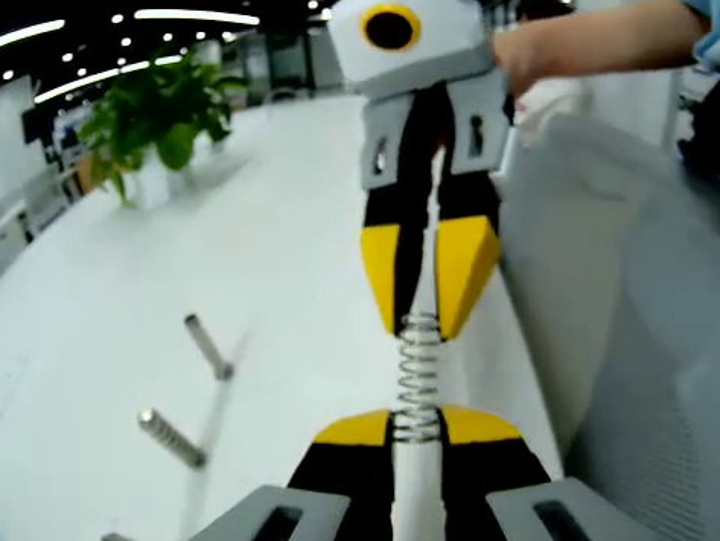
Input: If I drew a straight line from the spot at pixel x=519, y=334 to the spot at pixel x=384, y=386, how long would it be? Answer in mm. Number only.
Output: 109
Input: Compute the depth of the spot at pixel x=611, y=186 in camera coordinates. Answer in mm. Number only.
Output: 194
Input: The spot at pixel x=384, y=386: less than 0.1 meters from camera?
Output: no
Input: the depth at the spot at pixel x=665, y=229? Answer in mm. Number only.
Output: 144
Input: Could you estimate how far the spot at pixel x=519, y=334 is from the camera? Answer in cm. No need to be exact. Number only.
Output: 22
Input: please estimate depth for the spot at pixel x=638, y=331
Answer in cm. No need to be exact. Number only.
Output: 15
